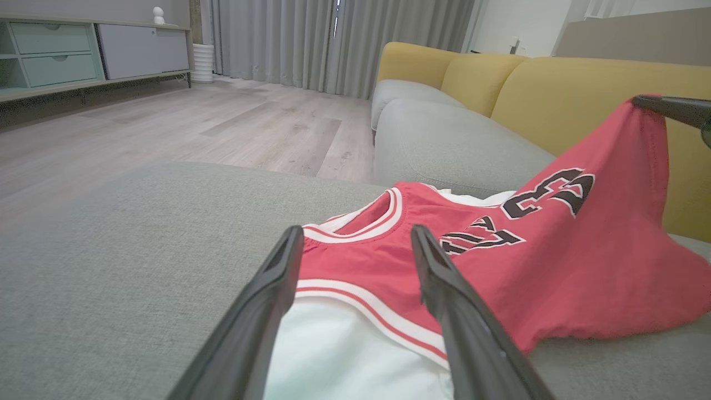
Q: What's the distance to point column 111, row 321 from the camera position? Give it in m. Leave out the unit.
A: 0.169
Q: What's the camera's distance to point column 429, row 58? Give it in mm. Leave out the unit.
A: 2408
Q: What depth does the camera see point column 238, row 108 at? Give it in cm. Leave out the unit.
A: 209.3
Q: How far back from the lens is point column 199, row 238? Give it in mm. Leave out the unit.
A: 247
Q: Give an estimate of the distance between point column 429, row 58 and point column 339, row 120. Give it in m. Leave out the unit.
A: 1.020
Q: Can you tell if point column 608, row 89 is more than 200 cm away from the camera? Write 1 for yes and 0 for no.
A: 0
